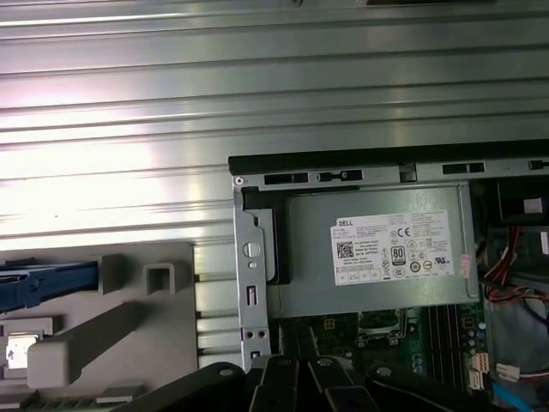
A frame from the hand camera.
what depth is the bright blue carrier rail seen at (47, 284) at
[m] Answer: ~0.254 metres
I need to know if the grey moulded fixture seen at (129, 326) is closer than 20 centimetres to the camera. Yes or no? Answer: No
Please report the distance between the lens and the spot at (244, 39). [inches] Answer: ~15.2 inches
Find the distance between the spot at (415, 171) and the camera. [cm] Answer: ~21.1 centimetres
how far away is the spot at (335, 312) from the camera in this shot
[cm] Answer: ~21.5 centimetres
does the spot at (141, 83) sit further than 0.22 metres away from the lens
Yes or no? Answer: Yes
